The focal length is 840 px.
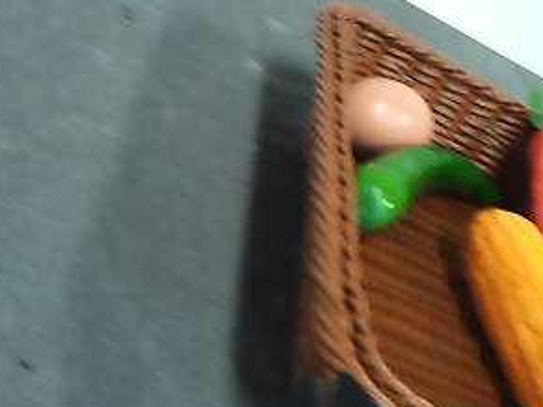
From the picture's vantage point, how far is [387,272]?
37.7 cm

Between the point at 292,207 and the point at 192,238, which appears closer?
the point at 192,238

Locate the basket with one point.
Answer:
(370, 307)

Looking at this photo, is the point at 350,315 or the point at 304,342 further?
the point at 304,342

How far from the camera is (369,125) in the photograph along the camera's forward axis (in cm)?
42.4

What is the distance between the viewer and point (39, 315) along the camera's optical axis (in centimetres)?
27.4

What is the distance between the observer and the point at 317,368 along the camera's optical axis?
0.803 feet

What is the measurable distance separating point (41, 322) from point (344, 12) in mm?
242

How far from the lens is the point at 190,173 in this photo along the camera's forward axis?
14.75 inches

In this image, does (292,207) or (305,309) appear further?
(292,207)

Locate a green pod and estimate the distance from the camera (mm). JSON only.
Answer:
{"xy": [411, 184], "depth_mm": 390}

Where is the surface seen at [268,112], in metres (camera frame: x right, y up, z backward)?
(-0.001, 0.049, -0.455)

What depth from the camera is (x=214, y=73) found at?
45.7cm

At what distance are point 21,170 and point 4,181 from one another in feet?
0.035

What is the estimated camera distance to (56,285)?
0.286m

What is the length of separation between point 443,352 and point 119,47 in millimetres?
215

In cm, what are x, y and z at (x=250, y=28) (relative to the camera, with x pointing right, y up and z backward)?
(-1.3, 10.8, -52.3)

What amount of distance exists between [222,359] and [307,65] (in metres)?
0.273

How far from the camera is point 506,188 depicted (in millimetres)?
475
